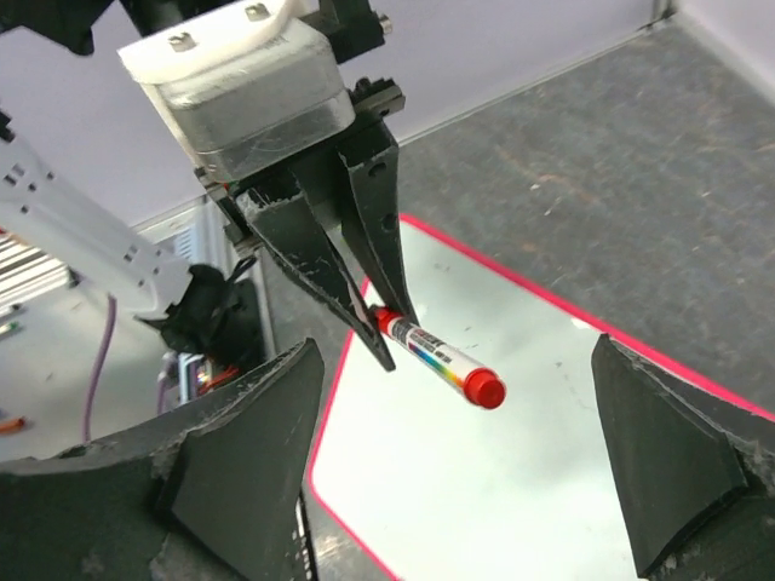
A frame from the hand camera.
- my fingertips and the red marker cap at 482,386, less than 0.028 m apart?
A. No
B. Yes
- B
